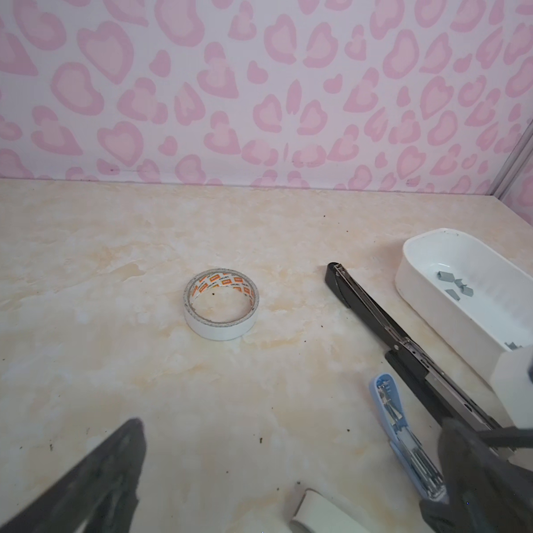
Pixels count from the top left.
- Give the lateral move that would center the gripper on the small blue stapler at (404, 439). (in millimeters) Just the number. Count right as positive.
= 117
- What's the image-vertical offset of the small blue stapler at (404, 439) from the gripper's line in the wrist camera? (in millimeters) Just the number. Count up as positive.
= -185
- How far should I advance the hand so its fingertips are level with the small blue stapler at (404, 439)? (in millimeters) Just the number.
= 128
